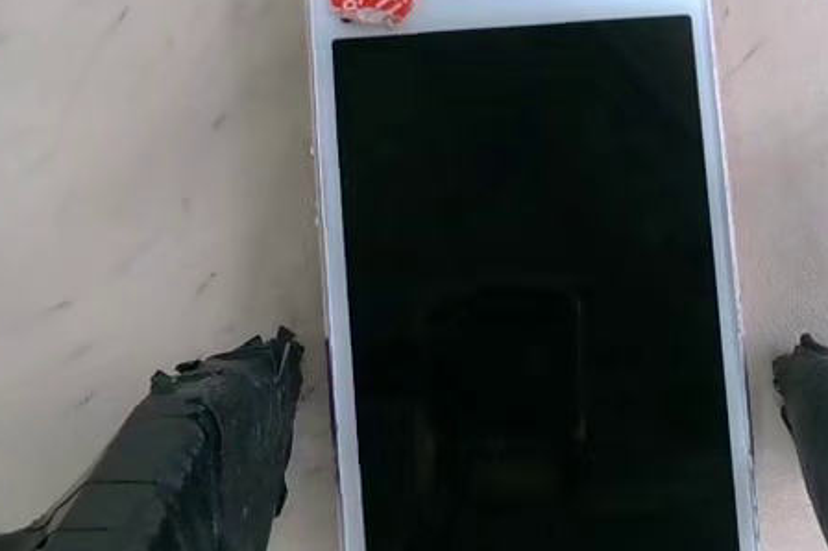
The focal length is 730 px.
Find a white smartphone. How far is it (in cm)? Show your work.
Pixel: (450, 84)
Endpoints: (329, 358), (740, 327)
Size in pixels = sqrt((740 - 329)**2 + (358 - 327)**2) = 412 px
Actual size ~ 5.5 cm
Distance = focal length * actual size / size in pixels = 730 * 5.5 / 412 = 9.7 cm
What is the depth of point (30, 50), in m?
0.11
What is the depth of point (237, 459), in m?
0.08
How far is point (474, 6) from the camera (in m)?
0.10
